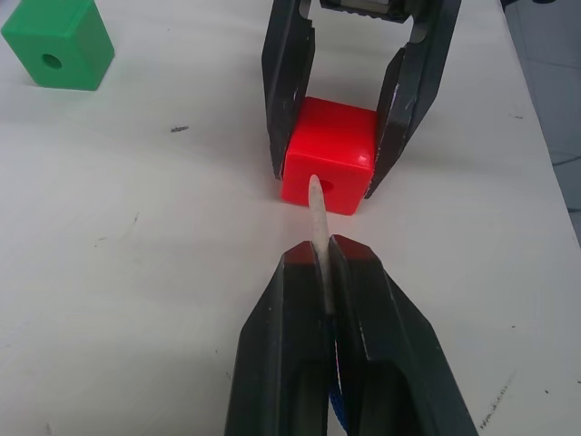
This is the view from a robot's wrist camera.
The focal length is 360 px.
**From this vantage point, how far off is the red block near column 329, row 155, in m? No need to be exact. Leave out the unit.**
0.11

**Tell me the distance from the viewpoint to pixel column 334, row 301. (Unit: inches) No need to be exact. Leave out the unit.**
3

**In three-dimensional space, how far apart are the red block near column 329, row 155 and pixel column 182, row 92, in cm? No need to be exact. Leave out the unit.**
9

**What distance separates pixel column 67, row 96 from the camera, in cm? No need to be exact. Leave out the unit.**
16

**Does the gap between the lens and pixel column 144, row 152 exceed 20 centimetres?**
no

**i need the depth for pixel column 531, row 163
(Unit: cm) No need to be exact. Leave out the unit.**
15

